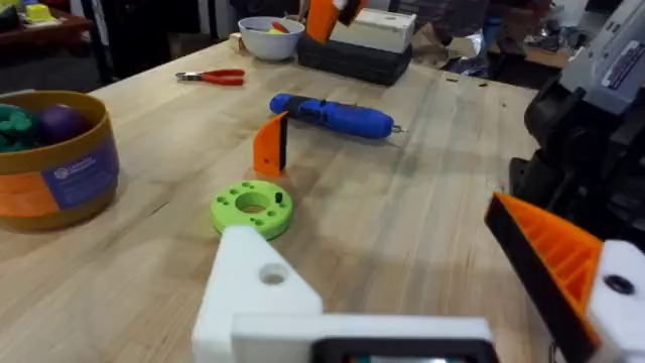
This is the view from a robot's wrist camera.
> Compute the depth of the surface at (68, 129) in camera coordinates. Use cm.
38.3
> Is the surface at (595, 279) farther from the camera than the surface at (390, 135), or is it the other way around?
surface at (390, 135)
> depth from camera for the surface at (585, 305)
Use cm.
15.6
> Report the point-to-point distance between the surface at (142, 274) and the surface at (479, 221). Use cm.
37.8
